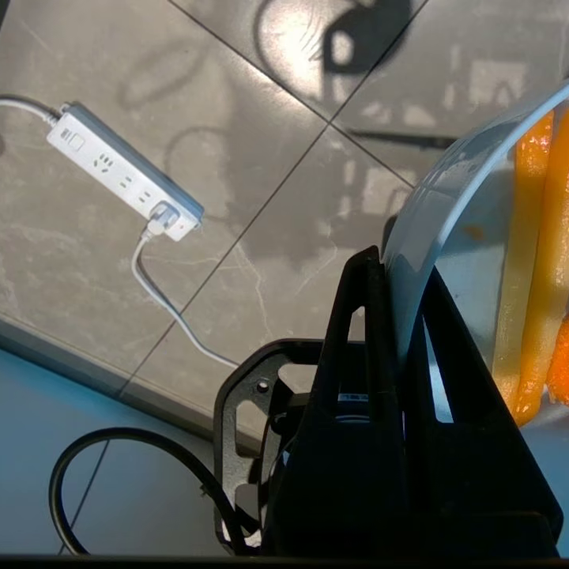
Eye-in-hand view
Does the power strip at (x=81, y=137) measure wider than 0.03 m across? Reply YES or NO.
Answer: YES
